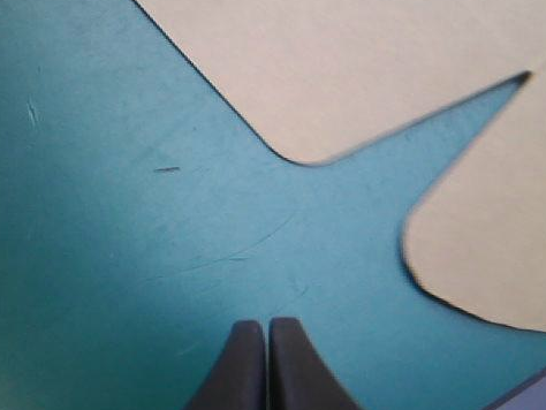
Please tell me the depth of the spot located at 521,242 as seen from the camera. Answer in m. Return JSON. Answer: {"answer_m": 0.211}
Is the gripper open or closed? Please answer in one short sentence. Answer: The gripper is closed.
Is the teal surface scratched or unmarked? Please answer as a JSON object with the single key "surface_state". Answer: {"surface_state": "scratched"}
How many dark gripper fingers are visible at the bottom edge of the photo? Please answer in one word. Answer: Two
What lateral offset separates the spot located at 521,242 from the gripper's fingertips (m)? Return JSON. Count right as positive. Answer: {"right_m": 0.095}
